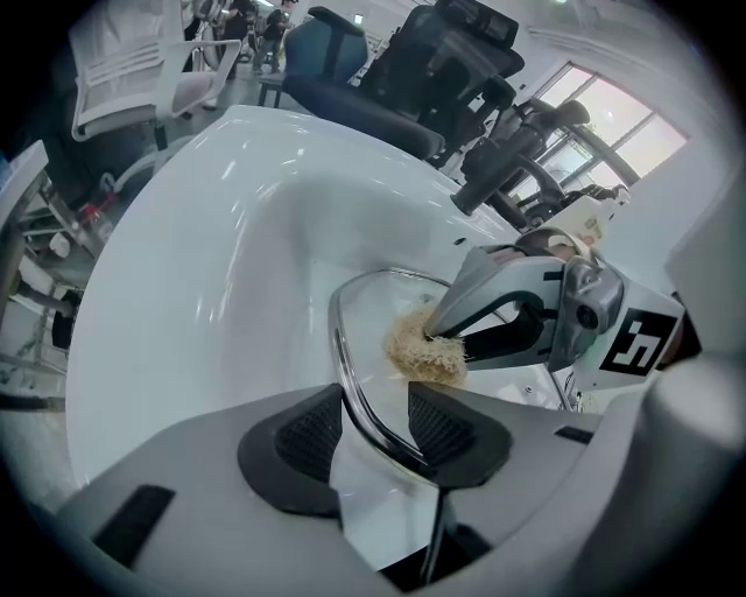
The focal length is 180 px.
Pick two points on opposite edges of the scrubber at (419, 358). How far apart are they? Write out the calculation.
Real size ≈ 4.4 cm
Opposite edges: (400, 371), (448, 339)
Size in pixels = √((448 - 400)² + (371 - 339)²) = 58 px
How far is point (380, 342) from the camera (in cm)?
21.9
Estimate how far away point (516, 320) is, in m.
0.131
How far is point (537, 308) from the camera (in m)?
0.099
